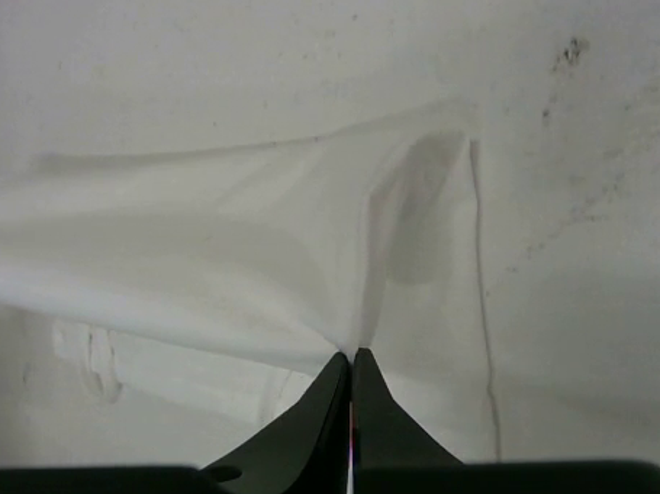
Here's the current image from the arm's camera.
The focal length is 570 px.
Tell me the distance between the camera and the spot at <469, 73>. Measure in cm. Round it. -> 19
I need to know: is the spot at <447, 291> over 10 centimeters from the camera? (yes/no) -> yes
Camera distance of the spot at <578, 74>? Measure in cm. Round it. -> 16
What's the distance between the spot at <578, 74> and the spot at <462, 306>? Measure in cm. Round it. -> 8
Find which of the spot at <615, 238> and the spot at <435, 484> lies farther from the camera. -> spot at <615, 238>
